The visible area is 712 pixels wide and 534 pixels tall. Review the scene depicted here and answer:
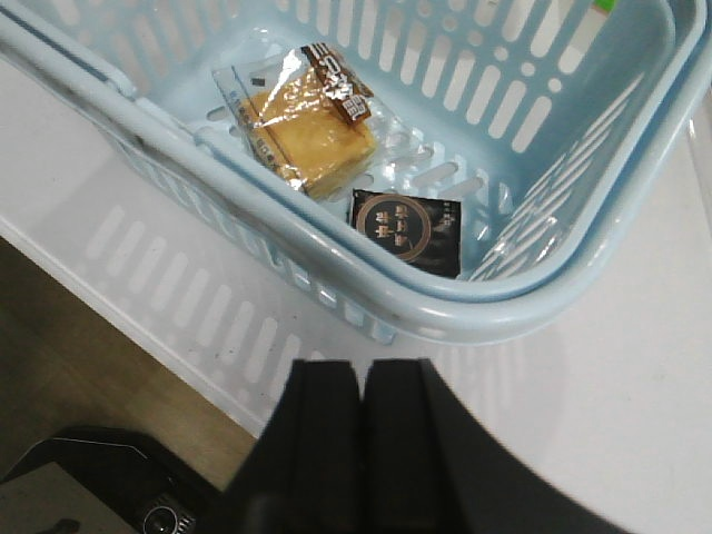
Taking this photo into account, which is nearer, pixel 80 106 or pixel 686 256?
pixel 80 106

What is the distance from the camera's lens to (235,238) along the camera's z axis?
36.2cm

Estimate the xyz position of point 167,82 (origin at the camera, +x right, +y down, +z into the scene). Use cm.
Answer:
(-13.4, -12.4, 39.9)

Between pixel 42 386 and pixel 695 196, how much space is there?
1159mm

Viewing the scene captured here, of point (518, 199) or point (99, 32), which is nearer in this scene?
point (99, 32)

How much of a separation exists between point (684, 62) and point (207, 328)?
0.956ft

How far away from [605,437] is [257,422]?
21.6 centimetres

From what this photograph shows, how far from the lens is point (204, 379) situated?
0.343m

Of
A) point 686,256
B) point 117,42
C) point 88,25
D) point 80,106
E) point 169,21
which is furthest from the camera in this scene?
point 686,256

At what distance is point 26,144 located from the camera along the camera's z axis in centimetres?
39.8

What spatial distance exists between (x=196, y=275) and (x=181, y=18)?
177mm

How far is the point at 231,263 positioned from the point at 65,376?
3.045 feet

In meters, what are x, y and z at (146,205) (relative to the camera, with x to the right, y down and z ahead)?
(-0.144, -0.034, 0.386)

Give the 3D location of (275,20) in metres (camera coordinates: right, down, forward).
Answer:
(-0.061, -0.186, 0.439)

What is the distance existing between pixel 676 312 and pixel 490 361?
0.138 metres

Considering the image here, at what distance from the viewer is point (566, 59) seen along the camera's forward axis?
31.0cm

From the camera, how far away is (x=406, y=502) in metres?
0.071

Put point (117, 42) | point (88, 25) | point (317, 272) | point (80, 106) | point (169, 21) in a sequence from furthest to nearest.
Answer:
point (169, 21) > point (117, 42) > point (88, 25) > point (80, 106) > point (317, 272)

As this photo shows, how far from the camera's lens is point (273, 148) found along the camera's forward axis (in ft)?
1.144

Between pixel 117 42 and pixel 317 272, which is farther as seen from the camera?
pixel 117 42

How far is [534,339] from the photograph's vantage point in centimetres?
36.6

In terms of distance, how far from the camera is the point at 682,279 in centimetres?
39.0

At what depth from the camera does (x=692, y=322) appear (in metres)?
0.378
